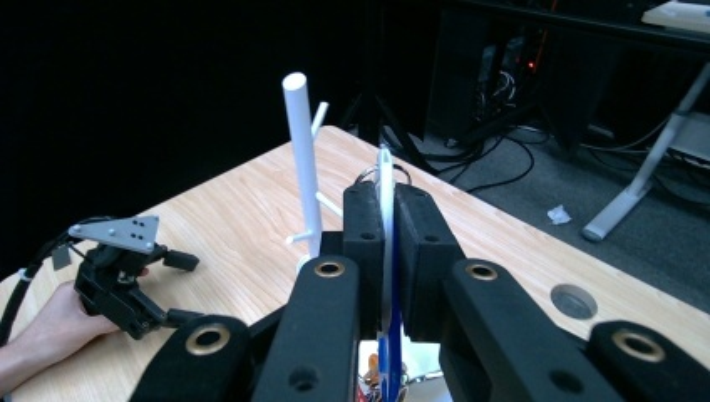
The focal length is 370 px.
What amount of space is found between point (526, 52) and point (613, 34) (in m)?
0.92

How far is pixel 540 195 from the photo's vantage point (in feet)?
5.08

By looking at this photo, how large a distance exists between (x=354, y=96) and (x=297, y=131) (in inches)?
53.82

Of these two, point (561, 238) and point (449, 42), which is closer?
point (561, 238)

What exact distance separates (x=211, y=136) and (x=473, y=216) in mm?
891

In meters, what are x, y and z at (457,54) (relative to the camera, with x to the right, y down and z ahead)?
(0.427, -0.603, 1.495)

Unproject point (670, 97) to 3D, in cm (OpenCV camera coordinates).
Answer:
(132.8, -43.1, 151.8)

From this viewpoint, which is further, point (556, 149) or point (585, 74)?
point (556, 149)

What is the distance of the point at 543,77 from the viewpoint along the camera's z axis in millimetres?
1774

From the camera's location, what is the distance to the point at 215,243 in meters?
0.53

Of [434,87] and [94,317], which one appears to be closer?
[94,317]

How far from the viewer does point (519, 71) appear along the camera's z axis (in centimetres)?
181.5

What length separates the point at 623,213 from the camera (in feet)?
4.56

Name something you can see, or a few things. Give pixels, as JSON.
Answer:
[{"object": "thin white strip", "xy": [385, 180]}]

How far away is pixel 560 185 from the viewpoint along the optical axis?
1.59 metres

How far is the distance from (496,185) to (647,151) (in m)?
0.71

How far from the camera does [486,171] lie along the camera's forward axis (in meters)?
1.69

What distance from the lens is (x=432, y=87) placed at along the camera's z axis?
1650mm
